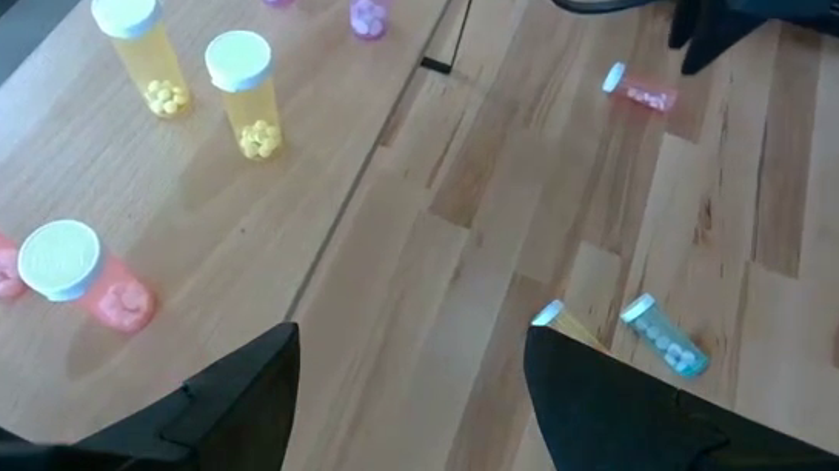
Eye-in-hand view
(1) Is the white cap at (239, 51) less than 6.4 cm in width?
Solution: yes
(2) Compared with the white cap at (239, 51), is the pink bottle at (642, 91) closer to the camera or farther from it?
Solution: farther
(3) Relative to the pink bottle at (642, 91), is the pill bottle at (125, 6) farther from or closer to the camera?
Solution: closer
